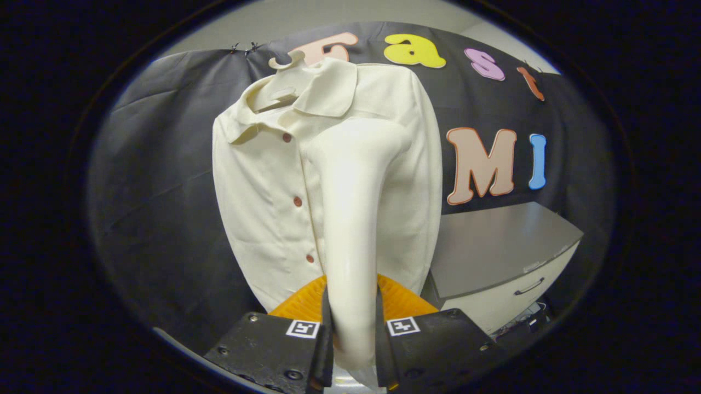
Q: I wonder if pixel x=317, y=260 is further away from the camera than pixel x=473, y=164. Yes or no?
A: no
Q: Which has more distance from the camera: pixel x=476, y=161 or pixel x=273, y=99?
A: pixel x=476, y=161
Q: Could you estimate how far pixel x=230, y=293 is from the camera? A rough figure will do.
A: 0.40 m
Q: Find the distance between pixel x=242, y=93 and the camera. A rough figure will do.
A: 0.44 m
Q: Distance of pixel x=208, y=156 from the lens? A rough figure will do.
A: 0.38 m
